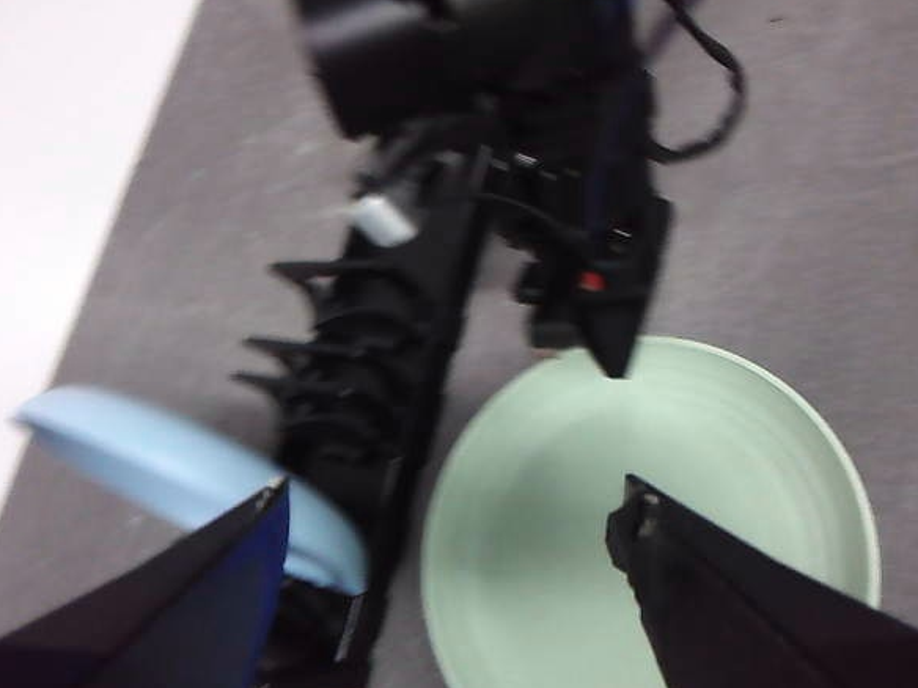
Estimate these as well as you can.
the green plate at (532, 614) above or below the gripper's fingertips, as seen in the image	below
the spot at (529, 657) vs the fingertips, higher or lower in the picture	lower
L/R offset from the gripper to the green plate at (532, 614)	4 cm to the right
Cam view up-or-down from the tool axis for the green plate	down
